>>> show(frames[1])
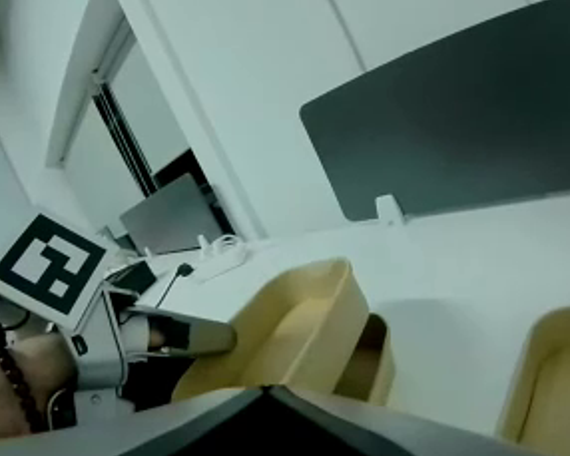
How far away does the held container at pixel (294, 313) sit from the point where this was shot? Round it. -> 12 in
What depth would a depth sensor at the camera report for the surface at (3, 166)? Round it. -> 77 in
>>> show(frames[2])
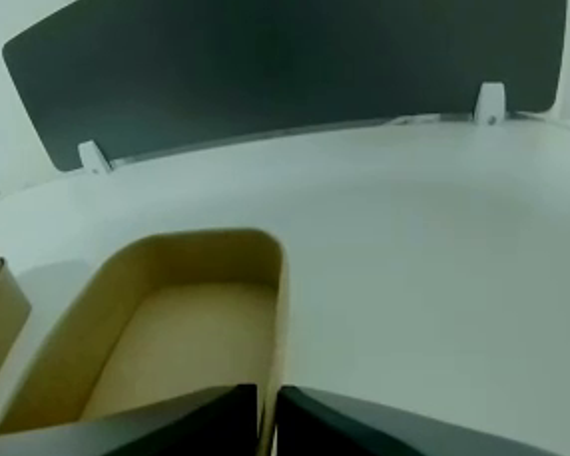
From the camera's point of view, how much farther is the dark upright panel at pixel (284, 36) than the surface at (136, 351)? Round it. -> 7 in
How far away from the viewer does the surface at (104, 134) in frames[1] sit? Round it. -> 61 in
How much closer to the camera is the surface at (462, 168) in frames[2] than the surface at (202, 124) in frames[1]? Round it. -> 21 in
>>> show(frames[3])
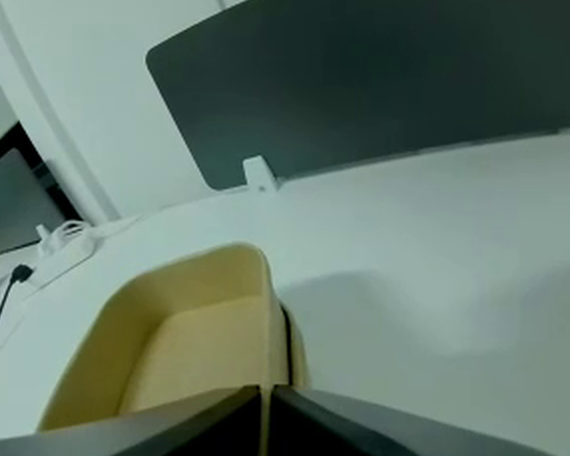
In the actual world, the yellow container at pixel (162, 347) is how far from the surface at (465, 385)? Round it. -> 8 in
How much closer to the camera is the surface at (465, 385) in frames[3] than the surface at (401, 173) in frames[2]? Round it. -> 5 in
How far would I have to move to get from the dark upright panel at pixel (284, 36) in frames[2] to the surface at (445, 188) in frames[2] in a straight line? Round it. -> 10 in
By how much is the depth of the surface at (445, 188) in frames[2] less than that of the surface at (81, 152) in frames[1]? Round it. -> 64 in
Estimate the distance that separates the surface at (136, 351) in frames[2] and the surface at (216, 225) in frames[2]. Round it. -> 5 in
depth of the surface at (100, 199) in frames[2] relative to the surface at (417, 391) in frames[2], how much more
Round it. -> 9 in
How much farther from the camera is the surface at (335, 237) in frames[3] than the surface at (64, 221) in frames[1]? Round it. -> 6 in
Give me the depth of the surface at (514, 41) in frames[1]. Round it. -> 11 in
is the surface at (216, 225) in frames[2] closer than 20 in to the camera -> yep
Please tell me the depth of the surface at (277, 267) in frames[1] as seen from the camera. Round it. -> 23 in
